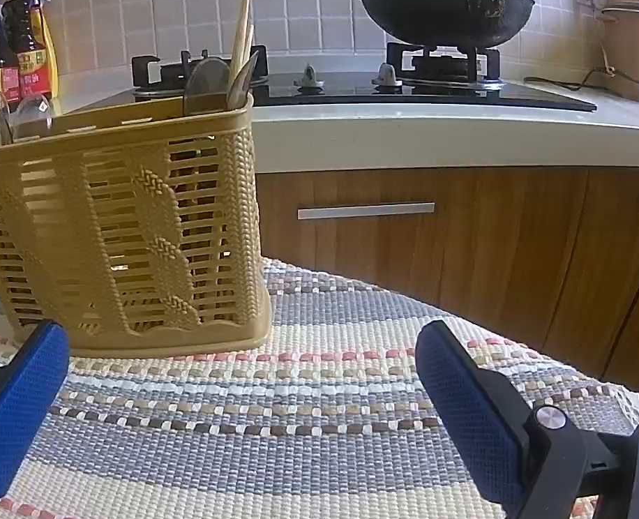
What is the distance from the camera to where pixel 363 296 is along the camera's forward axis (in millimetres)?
307

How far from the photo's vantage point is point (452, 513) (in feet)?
0.531

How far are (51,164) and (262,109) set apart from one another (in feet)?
0.913

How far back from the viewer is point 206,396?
0.226 meters

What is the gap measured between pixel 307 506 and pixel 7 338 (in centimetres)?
24.3

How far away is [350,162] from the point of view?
1.299 feet

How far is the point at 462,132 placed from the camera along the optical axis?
1.286 ft

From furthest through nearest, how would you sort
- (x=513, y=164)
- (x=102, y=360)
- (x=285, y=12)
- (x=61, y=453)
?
(x=285, y=12) → (x=513, y=164) → (x=102, y=360) → (x=61, y=453)

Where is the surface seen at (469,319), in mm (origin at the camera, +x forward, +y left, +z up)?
(530, -195, -79)

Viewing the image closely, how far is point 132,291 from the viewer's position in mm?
228

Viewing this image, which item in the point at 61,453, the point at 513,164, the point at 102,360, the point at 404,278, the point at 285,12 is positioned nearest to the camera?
the point at 61,453

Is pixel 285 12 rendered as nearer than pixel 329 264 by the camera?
No

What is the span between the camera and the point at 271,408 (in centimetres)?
22.1

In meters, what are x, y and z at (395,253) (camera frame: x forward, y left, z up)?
(0.465, -0.084, 0.005)

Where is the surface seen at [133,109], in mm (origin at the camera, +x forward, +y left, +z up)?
(240, 115, 94)

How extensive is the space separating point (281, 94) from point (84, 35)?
0.655 meters

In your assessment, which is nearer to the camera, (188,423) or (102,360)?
(188,423)

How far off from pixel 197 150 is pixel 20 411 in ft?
0.488

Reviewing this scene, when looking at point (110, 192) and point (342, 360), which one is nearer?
point (110, 192)

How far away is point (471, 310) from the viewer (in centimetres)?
52.3

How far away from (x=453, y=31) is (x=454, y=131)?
286mm

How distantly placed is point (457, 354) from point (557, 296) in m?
0.536

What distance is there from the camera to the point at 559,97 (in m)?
0.530
